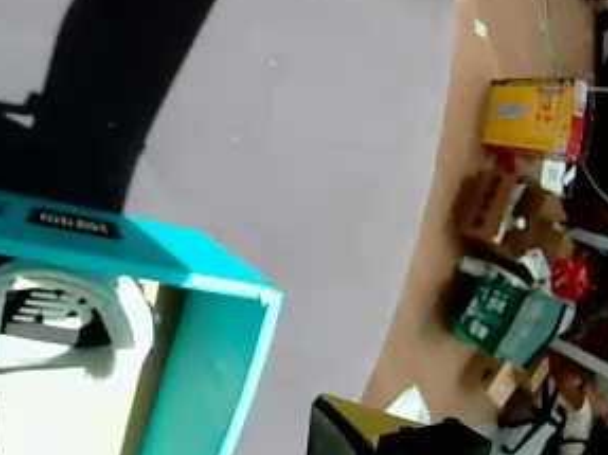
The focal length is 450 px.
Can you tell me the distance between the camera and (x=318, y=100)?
386mm

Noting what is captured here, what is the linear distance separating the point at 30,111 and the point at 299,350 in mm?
323

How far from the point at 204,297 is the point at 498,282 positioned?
142.7 cm

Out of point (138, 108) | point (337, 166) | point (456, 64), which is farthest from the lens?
point (456, 64)

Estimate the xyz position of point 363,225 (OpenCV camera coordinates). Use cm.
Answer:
(5.8, -0.2, 43.5)

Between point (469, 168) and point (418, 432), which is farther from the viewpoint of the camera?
point (469, 168)

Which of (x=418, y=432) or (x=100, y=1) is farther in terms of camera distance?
(x=100, y=1)

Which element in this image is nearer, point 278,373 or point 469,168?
point 278,373

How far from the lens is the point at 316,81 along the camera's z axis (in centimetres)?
38.1

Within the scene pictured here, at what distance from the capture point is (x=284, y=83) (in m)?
0.367

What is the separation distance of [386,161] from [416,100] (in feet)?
0.244

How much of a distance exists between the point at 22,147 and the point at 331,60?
271 millimetres

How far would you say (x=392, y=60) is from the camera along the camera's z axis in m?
0.419

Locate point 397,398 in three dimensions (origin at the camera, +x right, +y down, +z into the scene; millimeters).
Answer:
(405, 658, 1675)

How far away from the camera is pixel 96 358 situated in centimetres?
25.3

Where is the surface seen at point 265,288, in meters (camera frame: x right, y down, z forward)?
(-0.020, 0.032, 0.234)

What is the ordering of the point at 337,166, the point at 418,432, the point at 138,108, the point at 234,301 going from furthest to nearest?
the point at 337,166, the point at 138,108, the point at 234,301, the point at 418,432

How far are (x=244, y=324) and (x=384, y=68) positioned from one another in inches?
11.30

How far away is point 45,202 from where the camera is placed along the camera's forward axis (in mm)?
276

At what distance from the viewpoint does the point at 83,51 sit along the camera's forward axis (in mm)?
282

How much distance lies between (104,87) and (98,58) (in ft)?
0.078

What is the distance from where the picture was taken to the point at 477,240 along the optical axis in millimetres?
1573

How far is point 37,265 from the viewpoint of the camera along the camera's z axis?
8.57 inches
